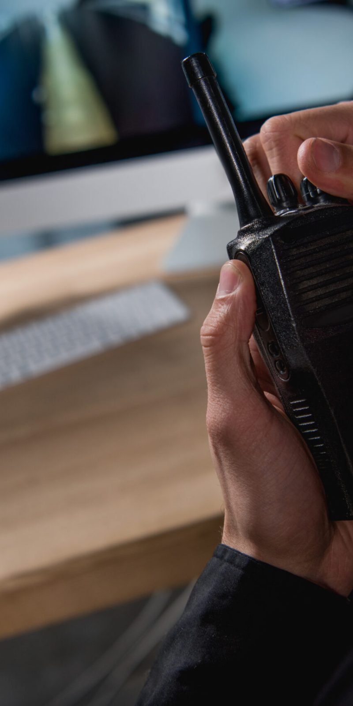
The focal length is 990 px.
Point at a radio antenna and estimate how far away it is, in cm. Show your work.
Location: (225, 138)
Opposite edges: (193, 55), (256, 217)
Apparent size = √((256 − 193)² + (217 − 55)²) = 174 px
Physical size ≈ 7.5 cm
Distance from the camera = focal length × physical size / apparent size = 990 × 7.5 / 174 = 42.7 cm
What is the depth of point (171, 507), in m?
0.51
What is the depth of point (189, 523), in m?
0.50
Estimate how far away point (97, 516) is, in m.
0.52
